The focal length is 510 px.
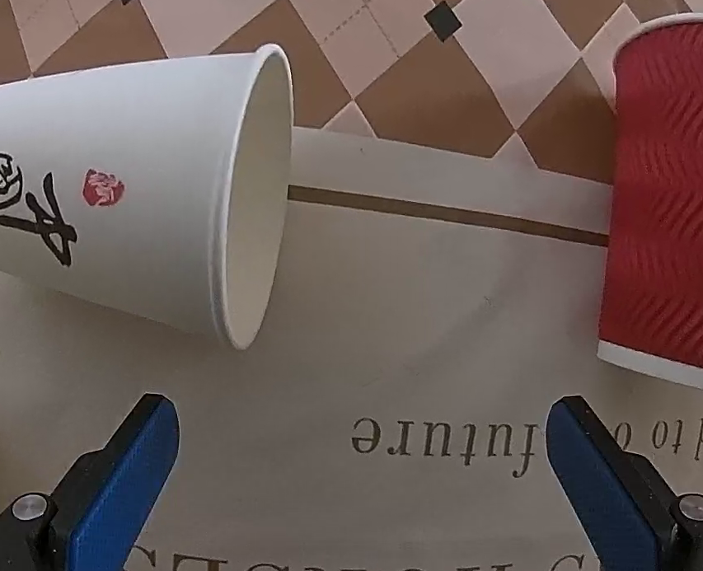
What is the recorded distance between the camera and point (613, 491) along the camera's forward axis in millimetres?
78

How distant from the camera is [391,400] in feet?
0.528

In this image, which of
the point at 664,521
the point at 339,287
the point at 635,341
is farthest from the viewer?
the point at 339,287

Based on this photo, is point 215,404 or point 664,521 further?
point 215,404

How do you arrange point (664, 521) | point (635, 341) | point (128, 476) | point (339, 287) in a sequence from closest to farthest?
point (664, 521) → point (128, 476) → point (635, 341) → point (339, 287)

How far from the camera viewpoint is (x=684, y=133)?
0.120 m

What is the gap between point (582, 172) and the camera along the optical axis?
0.577ft

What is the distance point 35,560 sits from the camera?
58mm

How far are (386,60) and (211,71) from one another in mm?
93

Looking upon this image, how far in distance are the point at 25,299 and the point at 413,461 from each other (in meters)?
0.141

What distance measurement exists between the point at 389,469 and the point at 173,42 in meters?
0.164

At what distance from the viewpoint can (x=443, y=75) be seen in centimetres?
17.0

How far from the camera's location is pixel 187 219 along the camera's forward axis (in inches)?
3.50

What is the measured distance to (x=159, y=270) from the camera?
95 millimetres

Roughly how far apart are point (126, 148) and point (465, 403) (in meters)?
0.129

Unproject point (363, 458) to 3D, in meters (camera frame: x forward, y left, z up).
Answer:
(0.158, -0.004, -0.056)

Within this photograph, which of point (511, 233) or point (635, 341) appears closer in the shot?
point (635, 341)

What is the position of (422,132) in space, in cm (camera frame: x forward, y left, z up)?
(16.7, -2.4, 5.2)

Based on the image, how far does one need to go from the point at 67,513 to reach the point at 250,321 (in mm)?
73

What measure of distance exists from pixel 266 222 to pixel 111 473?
3.30 inches

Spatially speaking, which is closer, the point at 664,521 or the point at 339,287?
the point at 664,521

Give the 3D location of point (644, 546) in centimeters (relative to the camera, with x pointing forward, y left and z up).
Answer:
(6.5, -4.7, -4.3)

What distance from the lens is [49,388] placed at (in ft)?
0.476
